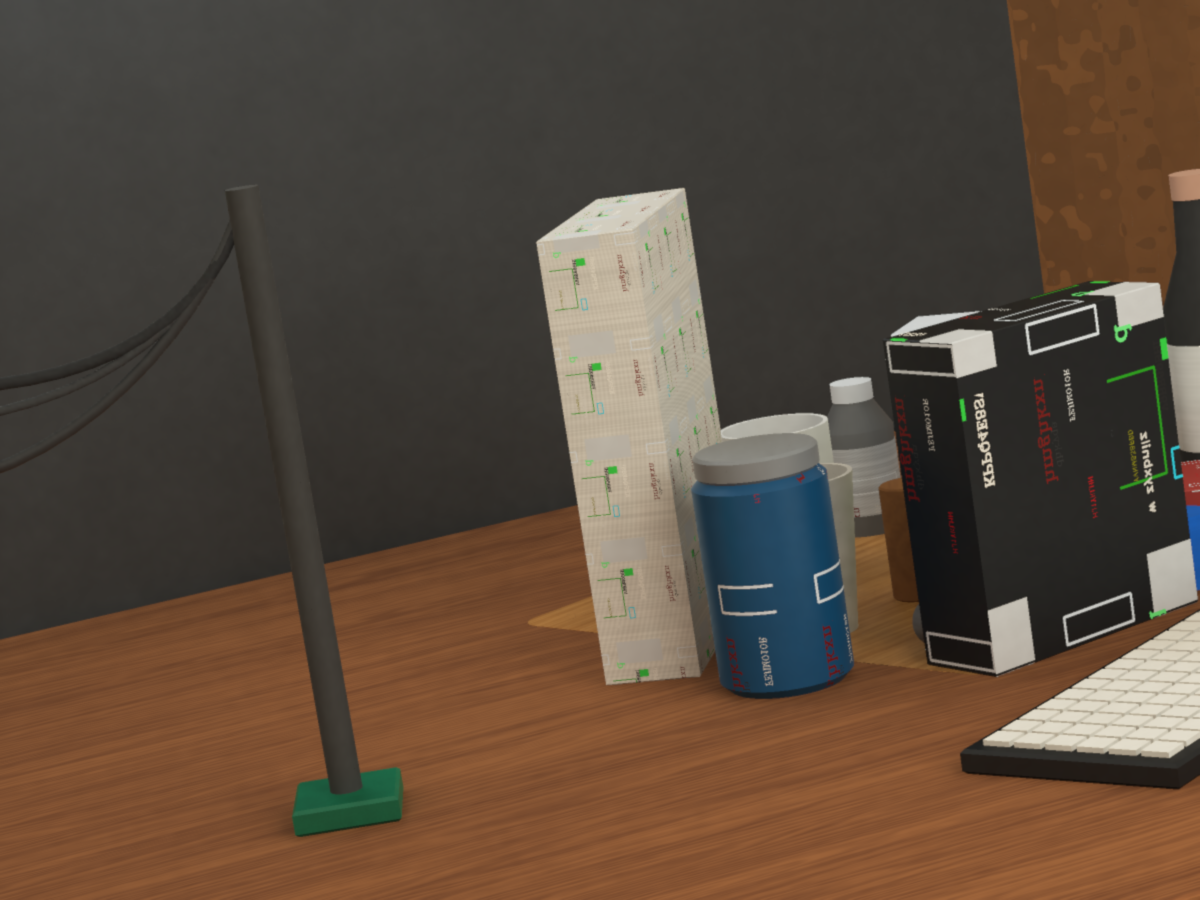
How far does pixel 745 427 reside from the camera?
2.18m

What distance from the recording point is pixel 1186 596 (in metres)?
1.94

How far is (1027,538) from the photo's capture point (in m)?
1.86

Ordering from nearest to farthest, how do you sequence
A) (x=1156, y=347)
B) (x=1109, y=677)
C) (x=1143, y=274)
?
(x=1109, y=677)
(x=1156, y=347)
(x=1143, y=274)

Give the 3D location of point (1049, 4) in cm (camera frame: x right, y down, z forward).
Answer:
(76.5, -75.8, 535.9)

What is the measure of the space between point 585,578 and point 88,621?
0.40 metres

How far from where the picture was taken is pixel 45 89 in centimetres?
234.7

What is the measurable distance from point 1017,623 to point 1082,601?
0.05m

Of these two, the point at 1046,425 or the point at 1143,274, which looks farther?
the point at 1143,274

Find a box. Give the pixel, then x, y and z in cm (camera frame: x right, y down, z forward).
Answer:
[635,423], at (2.2, -1.6, 193.0)

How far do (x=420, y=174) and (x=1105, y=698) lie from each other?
0.92 m

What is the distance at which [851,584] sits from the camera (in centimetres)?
200.2

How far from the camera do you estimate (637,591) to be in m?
1.95

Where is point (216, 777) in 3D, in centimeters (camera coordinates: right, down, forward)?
(-23.1, 19.8, 190.1)

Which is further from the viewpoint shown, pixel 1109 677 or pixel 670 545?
pixel 670 545

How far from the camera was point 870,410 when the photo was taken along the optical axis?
2257mm

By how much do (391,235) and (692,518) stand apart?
565mm

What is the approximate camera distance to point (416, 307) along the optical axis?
2.48 m
